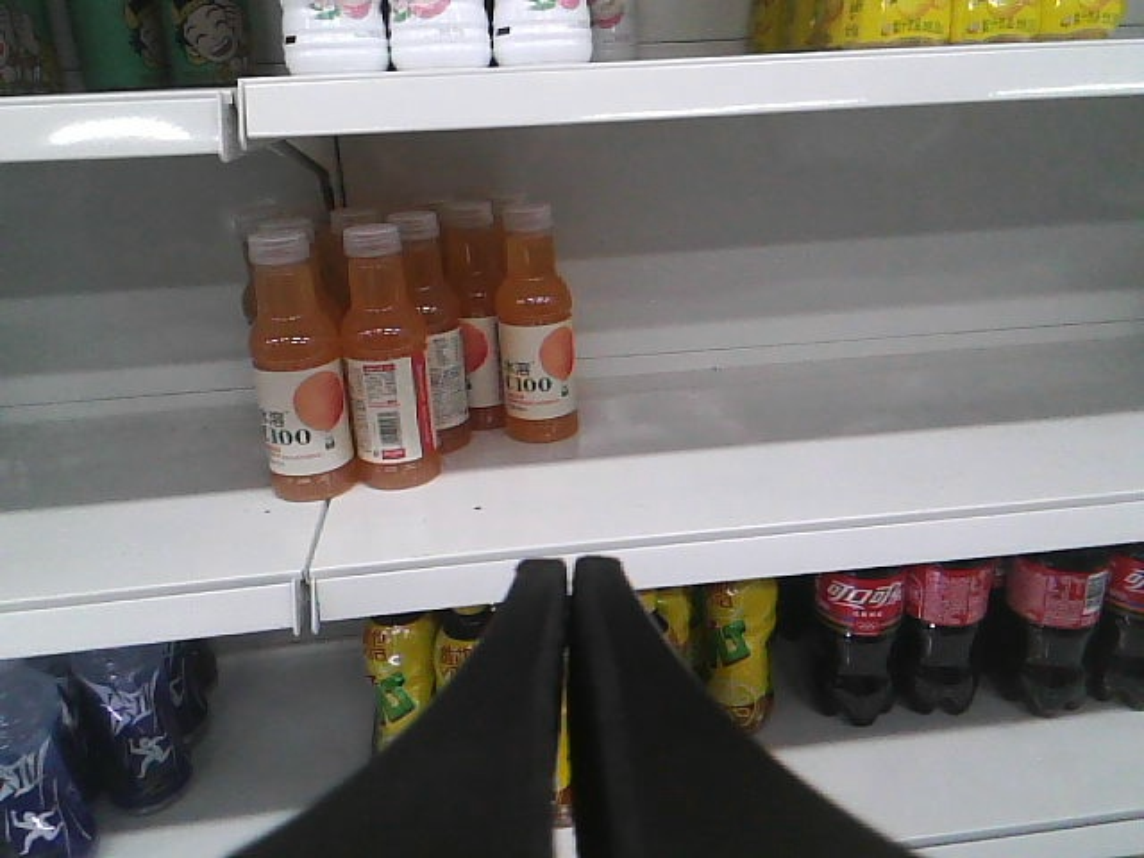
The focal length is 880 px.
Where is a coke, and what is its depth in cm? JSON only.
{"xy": [855, 603], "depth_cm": 79.6}
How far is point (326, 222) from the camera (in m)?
0.742
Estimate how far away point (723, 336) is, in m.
0.924
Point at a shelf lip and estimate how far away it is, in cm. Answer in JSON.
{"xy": [386, 102], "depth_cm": 47.2}
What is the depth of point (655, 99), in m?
0.486
